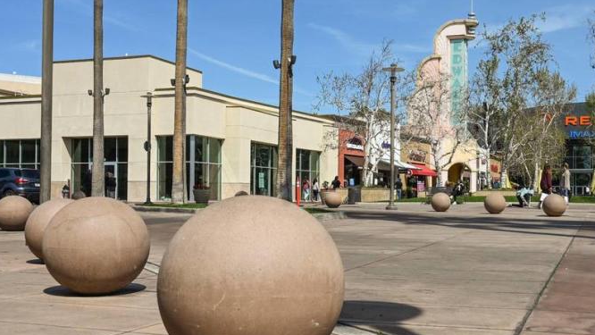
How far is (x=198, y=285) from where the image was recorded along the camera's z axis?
453cm

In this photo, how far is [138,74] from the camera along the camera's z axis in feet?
148

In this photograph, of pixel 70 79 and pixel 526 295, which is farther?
pixel 70 79

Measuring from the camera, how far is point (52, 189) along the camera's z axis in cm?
4585

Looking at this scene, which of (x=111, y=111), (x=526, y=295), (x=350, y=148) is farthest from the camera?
(x=350, y=148)

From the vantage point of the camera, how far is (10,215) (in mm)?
17675

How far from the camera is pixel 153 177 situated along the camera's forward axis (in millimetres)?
43399

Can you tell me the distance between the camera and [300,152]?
179 ft

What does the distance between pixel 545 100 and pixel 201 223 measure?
52.3 meters

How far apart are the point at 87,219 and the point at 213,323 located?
161 inches

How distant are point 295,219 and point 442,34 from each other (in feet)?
235

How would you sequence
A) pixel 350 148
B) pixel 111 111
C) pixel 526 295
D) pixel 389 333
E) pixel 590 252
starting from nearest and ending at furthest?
pixel 389 333
pixel 526 295
pixel 590 252
pixel 111 111
pixel 350 148

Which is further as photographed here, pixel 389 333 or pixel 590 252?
pixel 590 252

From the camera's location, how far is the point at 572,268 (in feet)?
36.2

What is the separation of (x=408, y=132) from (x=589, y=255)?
40676mm

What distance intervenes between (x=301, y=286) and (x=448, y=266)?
285 inches

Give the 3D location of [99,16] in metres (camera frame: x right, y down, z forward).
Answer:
(-8.63, -6.59, 31.77)

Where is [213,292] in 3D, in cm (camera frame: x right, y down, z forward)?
(-52, 77, 448)

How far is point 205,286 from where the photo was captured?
14.8 ft

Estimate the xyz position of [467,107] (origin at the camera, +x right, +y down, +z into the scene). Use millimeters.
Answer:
(12869, -4525, 54497)

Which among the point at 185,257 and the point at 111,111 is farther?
the point at 111,111

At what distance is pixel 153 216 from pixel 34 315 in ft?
64.1

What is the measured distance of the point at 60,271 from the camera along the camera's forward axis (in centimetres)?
815
